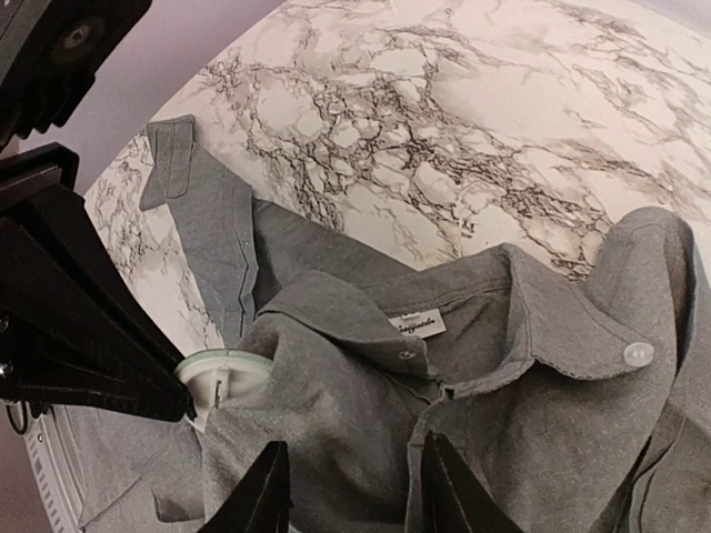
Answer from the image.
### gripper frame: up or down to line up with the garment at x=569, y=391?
Down

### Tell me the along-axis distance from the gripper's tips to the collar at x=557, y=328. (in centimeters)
Roughly 5.2 cm

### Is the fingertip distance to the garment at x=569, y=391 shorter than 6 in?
Yep

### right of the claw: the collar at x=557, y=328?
Yep

